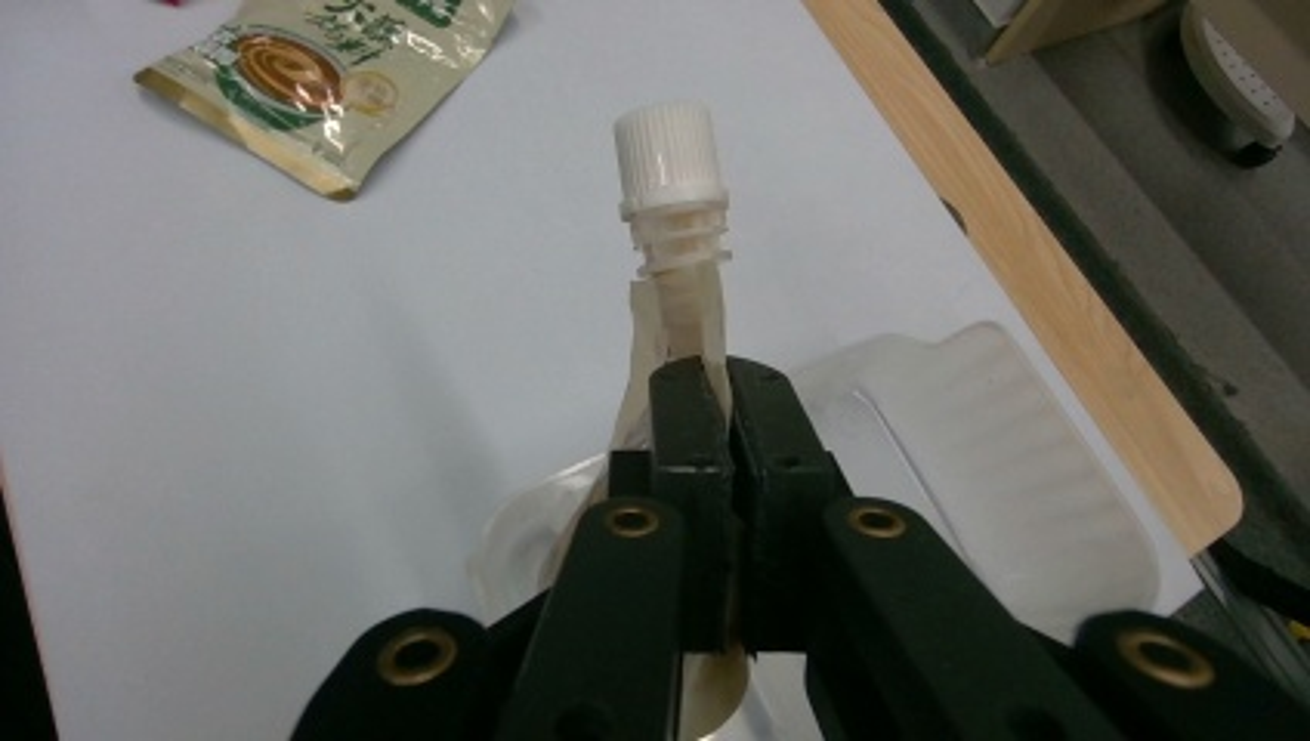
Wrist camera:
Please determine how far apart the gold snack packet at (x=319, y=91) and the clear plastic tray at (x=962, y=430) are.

Approx. 0.364m

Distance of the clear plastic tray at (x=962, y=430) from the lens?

Approx. 0.316m

